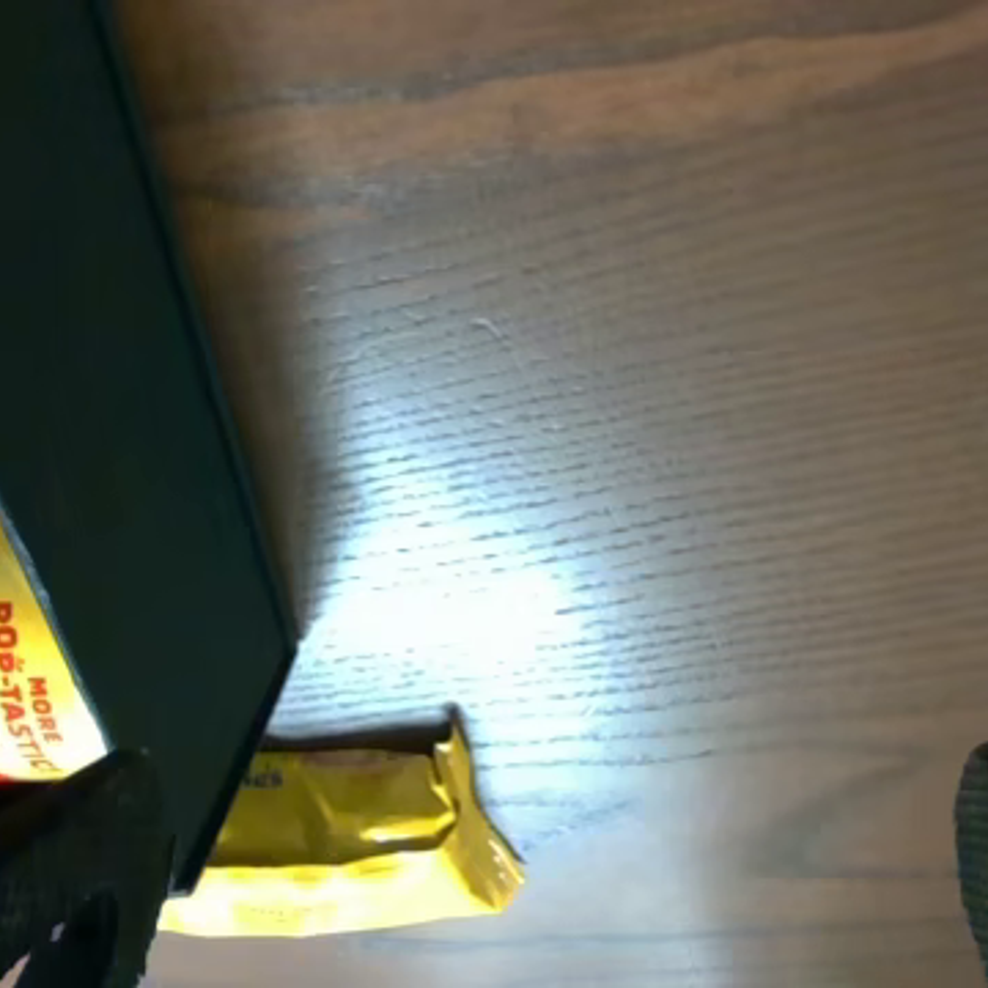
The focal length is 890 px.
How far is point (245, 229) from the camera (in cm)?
19.4
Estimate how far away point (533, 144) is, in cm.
18.5
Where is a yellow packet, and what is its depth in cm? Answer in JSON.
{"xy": [358, 846], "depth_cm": 23.9}
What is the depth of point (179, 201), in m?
0.192
